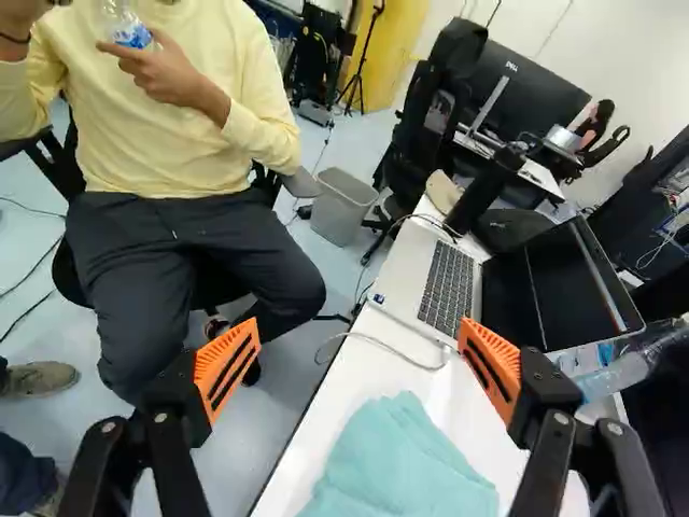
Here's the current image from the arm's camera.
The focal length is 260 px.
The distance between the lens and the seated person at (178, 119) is 505 millimetres.
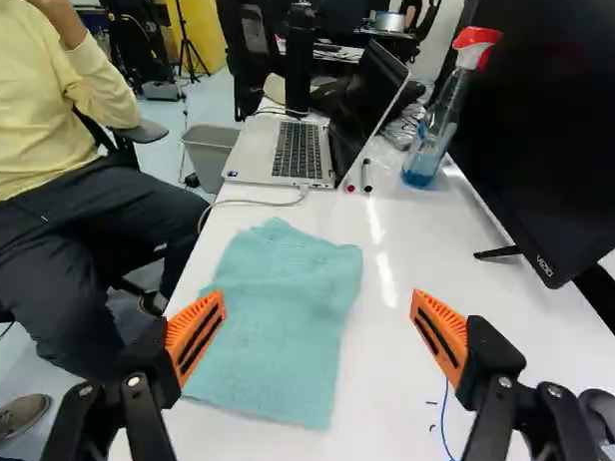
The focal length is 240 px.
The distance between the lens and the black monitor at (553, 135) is 310 millimetres.
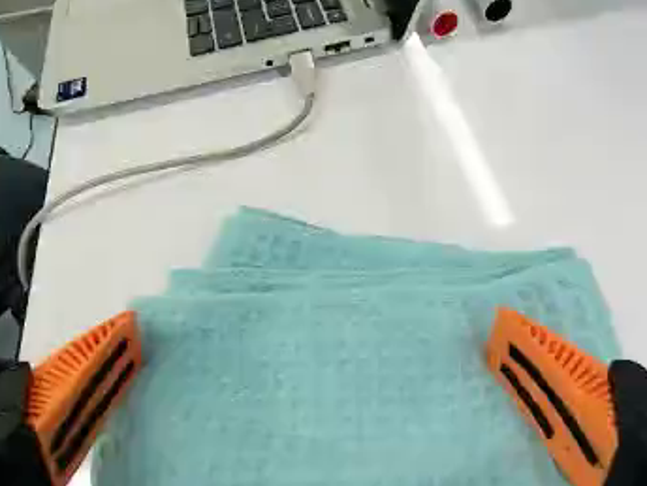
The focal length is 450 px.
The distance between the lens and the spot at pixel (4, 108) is 1443 millimetres.
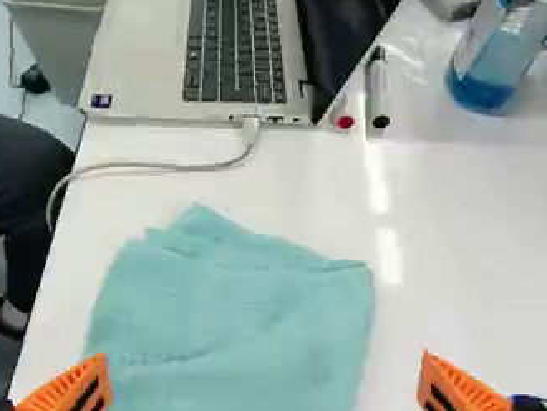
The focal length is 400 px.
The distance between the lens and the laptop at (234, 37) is 475 millimetres.
